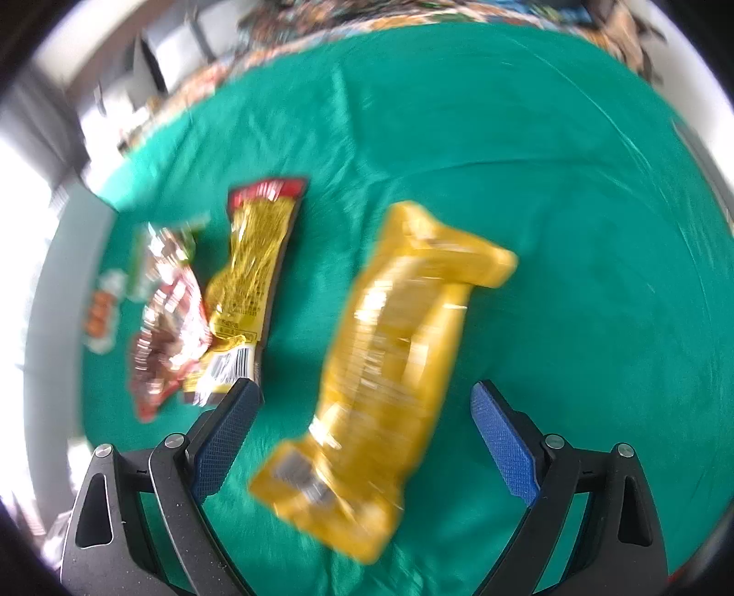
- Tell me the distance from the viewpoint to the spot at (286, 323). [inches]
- 6.6 inches from the camera.
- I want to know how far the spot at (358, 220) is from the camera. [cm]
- It's about 17.8 centimetres away.
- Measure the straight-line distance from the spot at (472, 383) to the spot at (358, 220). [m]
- 0.119 metres or so.
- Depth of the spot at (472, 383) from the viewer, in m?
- Estimated at 0.130 metres.
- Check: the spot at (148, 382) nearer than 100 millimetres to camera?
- No
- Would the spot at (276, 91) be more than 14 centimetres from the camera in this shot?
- Yes
